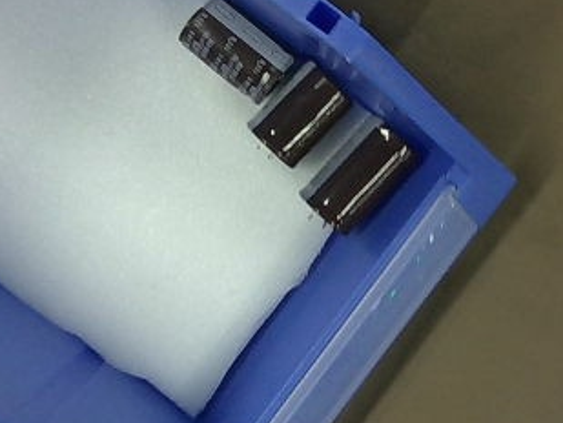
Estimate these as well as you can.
Operator: Does the surface at (339,55) appear closer to the camera than the surface at (33,79) in this picture?
Robot: yes
Operator: Measure the surface at (33,79) to the cylinder bin at (339,343), straight line. (Unit: inches) Number only.
Robot: 7.6
Operator: Can you tell how far the surface at (179,354) is from the camera (inches)? Number only.
Robot: 16.3
Operator: Estimate how far from the lens the cylinder bin at (339,343) is. (Unit: inches) Number only.
Robot: 13.4
Operator: Need depth of the surface at (283,141) from the camera. (Unit: inches) Number only.
Robot: 14.7
Operator: Checking: how far is the surface at (405,112) from my camera right now (inches)? Number only.
Robot: 12.6
